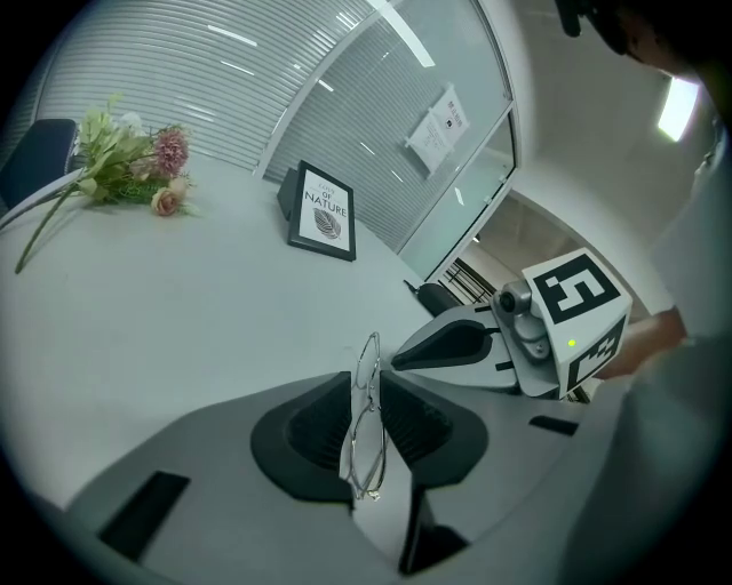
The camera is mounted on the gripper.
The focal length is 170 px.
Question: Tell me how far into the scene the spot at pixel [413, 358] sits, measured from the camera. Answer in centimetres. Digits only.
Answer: 15.4

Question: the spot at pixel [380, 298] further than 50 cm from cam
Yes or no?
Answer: no

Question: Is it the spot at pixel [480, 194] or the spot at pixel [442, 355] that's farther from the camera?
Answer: spot at pixel [480, 194]

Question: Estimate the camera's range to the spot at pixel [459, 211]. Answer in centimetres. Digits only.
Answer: 156.4

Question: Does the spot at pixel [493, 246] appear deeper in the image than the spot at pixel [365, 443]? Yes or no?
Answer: yes

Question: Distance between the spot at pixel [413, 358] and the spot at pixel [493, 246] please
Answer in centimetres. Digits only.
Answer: 569.2

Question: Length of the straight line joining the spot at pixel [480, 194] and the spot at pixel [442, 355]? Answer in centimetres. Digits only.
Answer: 216.8

